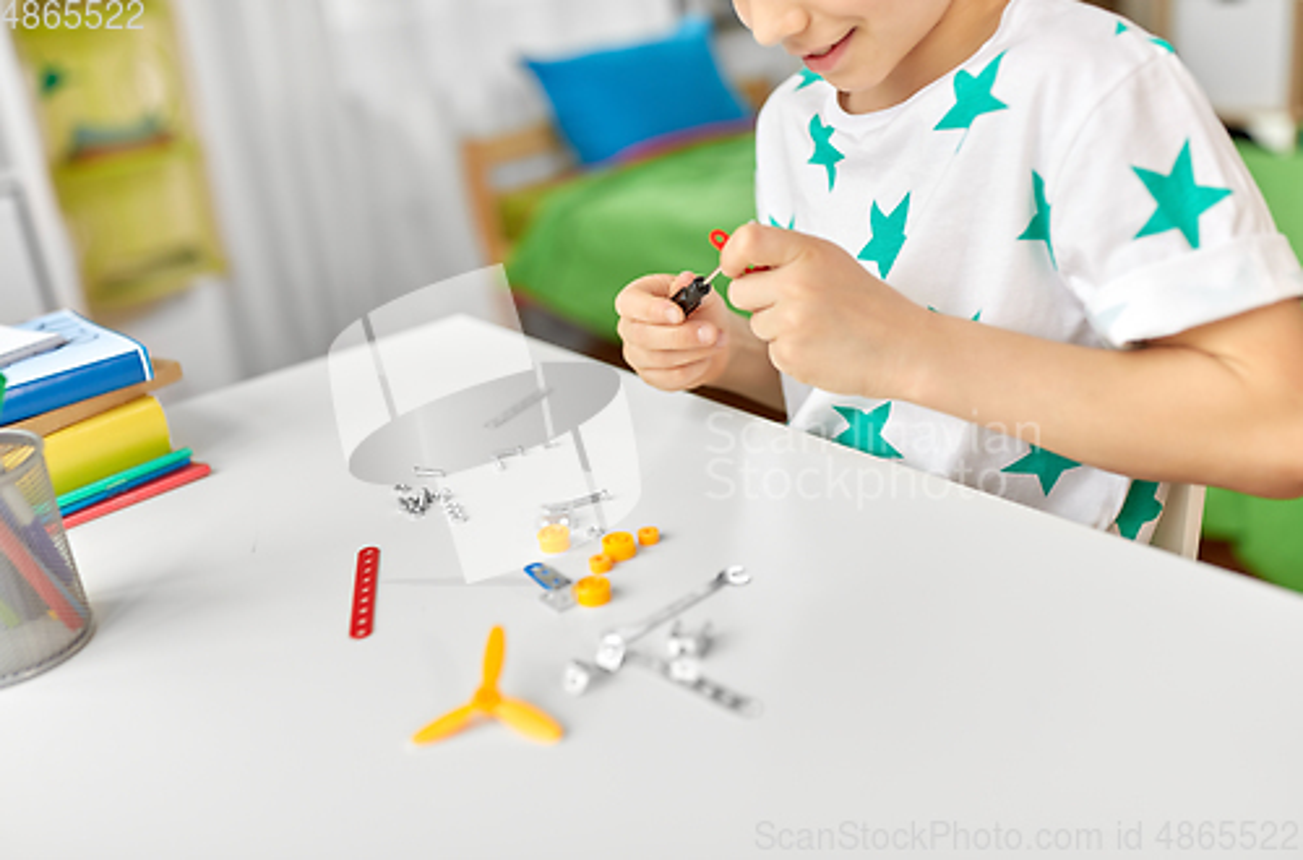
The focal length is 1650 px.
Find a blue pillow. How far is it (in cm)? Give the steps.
Position in the image: (637, 92)
Edge pixels: (553, 108), (720, 76)
Size in pixels = √((720 − 553)² + (108 − 76)²) = 170 px
Real size ≈ 42.0 cm
Distance = focal length × real size ÷ size in pixels = 1650 × 42.0 ÷ 170 = 407.6 cm
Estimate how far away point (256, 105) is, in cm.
402.5
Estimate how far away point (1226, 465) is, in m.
1.442
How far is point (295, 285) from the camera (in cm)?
423.5
